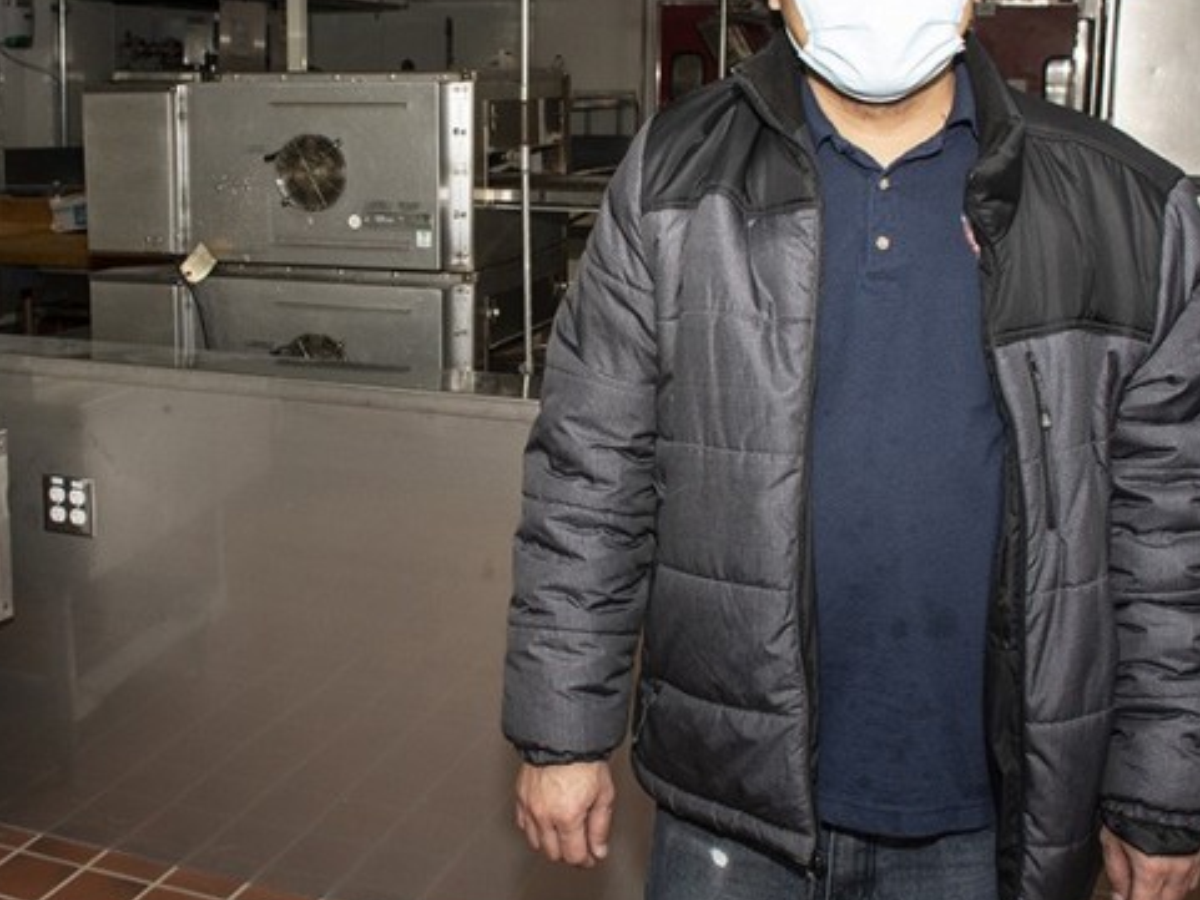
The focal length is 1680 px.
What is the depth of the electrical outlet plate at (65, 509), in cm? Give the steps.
Opposite edges: (68, 475), (68, 535)
Actual size ≈ 10.5 cm
Size in pixels = 535 − 475 = 60 px
Distance = focal length × actual size / size in pixels = 1680 × 10.5 / 60 = 294.0 cm
